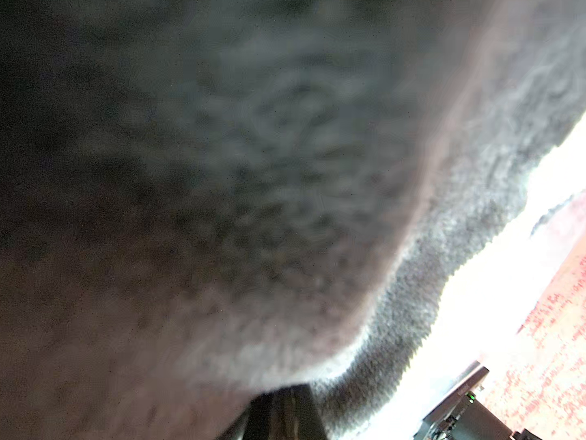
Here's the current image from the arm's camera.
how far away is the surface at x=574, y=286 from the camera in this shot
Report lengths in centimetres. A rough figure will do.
Around 54 cm
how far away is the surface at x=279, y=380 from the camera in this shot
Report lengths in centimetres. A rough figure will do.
Around 8 cm
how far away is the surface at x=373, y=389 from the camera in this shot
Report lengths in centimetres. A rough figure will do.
Around 11 cm
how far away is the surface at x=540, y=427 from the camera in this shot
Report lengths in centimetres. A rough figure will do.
Around 57 cm
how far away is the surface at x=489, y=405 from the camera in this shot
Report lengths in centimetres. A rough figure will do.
Around 63 cm
